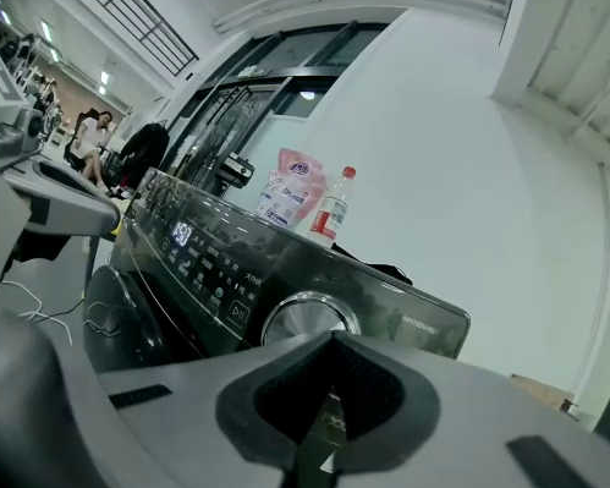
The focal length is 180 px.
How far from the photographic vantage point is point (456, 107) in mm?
779

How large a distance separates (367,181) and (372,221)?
231 millimetres

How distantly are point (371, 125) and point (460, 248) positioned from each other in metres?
0.89

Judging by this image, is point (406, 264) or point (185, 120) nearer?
point (406, 264)

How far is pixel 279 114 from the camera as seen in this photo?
6.197 ft

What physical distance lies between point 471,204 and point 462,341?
3.144 feet

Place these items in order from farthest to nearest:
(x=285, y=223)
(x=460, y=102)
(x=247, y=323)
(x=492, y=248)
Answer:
(x=460, y=102)
(x=492, y=248)
(x=285, y=223)
(x=247, y=323)

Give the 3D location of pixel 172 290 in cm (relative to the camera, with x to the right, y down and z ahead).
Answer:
(-14.1, 4.8, 17.8)

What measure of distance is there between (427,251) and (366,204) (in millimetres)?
380

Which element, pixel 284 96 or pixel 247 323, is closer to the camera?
pixel 247 323

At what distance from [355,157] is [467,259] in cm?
80.8

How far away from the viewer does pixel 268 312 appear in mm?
137

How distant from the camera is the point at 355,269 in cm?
12.8

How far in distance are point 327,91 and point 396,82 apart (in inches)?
39.60

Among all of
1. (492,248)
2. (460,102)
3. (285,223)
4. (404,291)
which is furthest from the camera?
(460,102)

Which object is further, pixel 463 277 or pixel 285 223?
pixel 463 277

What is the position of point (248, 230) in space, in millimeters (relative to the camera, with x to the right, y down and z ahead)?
(-50, -12, 165)

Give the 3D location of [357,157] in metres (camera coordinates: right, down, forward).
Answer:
(0.287, -0.499, 0.965)

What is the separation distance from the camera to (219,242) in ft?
0.56

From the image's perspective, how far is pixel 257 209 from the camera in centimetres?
53.6

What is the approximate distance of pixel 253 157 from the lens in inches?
69.64

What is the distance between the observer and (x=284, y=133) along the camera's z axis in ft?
5.56

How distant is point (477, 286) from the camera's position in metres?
0.61
